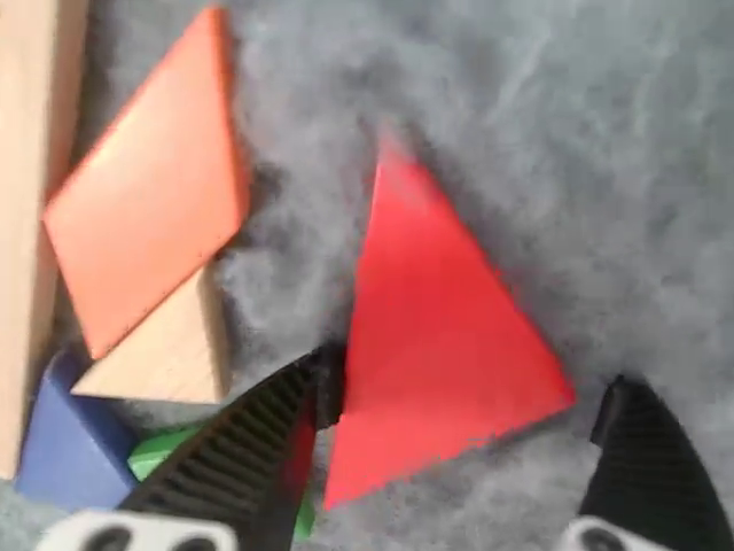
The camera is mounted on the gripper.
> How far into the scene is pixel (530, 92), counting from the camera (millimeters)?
Close to 85 millimeters.
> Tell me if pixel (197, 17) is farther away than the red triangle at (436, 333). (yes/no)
No
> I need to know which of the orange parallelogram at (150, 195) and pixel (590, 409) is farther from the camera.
Pixel (590, 409) is further away.
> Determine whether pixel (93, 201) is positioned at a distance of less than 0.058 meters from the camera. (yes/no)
No
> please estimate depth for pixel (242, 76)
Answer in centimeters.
Its depth is about 8.6 centimeters.
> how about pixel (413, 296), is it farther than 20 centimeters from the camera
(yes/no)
No
